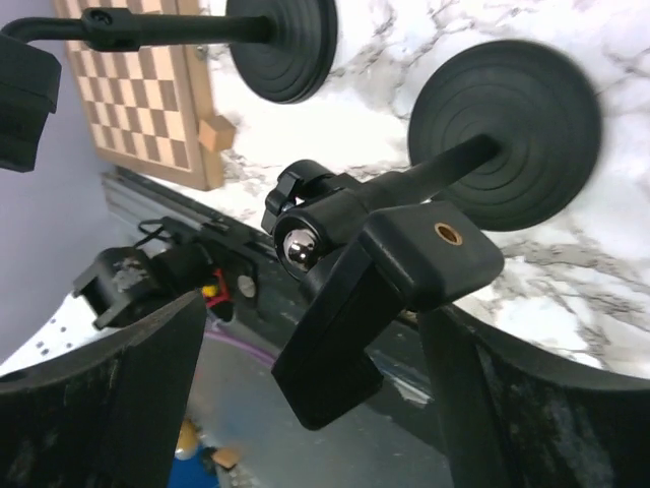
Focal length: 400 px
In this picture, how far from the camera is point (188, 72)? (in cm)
38.6 centimeters
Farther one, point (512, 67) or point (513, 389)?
Point (512, 67)
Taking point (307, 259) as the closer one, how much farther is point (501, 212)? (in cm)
10.8 centimeters
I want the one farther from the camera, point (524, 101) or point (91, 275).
Point (91, 275)
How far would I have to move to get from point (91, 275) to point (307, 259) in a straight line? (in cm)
37.9 centimeters
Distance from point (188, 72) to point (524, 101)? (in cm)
31.0 centimeters
